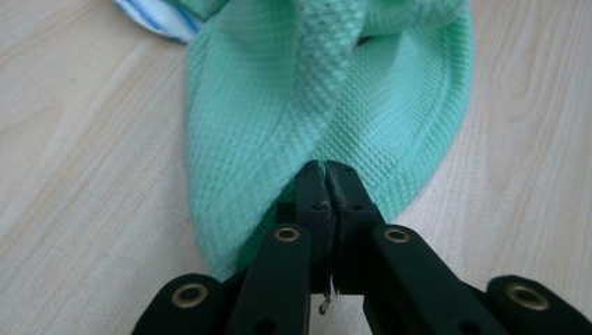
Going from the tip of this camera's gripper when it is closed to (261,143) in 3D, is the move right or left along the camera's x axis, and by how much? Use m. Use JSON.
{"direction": "left", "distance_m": 0.020}

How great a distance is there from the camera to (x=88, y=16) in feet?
0.423

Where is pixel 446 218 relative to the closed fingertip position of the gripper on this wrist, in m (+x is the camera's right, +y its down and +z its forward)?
(0.049, 0.013, 0.005)

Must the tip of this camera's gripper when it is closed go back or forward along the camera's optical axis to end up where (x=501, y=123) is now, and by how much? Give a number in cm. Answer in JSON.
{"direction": "forward", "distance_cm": 2.4}

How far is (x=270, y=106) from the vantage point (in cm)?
9.7

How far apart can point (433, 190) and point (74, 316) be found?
5.18 inches

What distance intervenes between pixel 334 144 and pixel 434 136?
39 millimetres

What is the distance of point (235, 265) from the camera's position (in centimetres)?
8.3

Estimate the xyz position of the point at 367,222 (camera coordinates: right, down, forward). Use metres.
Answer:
(0.018, 0.013, 0.074)

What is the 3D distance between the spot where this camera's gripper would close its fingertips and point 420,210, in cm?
3.9

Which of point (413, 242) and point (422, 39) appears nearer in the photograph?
point (413, 242)

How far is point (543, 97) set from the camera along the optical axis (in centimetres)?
14.5

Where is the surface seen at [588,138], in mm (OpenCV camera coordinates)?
(136, -13, 140)

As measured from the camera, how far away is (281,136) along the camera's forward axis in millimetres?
93

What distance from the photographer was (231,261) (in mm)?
83

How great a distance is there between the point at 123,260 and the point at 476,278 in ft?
0.414

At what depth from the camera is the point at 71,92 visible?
0.117 m

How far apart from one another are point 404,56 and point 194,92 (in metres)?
0.082

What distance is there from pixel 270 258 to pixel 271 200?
0.026 meters

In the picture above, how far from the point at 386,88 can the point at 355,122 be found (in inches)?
0.76

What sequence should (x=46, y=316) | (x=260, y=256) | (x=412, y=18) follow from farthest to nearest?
1. (x=412, y=18)
2. (x=46, y=316)
3. (x=260, y=256)

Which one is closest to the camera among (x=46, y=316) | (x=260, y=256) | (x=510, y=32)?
(x=260, y=256)

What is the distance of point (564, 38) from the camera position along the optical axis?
16.0cm

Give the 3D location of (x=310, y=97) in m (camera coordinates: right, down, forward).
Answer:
(0.004, -0.022, 0.092)

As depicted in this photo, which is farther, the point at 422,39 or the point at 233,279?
the point at 422,39

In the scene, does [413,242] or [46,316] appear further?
[46,316]

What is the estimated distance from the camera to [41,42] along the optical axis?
0.401 feet
